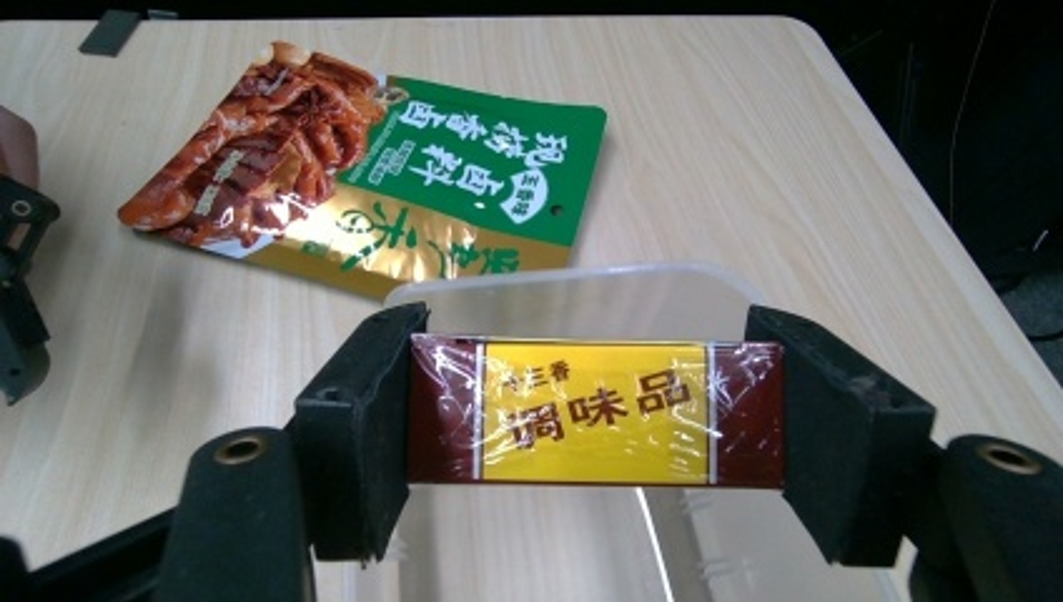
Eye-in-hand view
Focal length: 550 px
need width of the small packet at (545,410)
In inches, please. 0.8 in
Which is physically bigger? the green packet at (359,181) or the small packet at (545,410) the green packet
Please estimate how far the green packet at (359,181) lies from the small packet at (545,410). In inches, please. 9.8 in
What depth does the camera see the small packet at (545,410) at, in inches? 3.3 in
